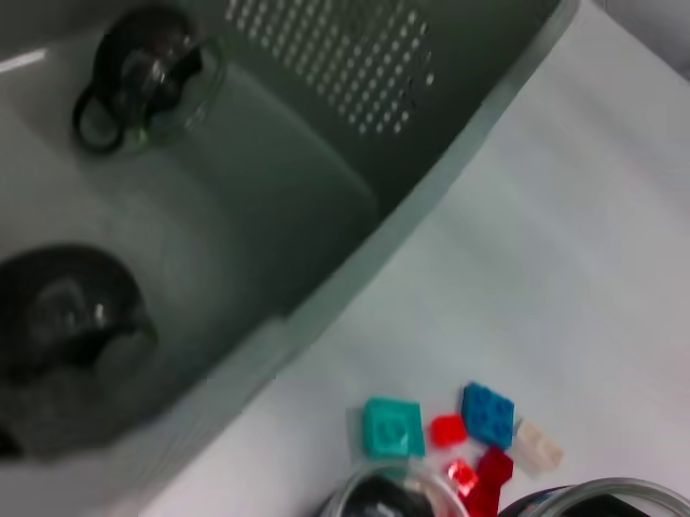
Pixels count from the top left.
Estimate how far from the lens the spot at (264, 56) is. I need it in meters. 0.463 m.
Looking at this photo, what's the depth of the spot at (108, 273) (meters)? 0.286 m.
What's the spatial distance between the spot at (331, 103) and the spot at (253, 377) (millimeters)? 309 mm.
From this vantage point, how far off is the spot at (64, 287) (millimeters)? 273 mm.
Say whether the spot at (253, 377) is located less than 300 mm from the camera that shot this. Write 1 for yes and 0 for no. 1
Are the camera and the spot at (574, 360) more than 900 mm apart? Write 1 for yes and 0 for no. 0
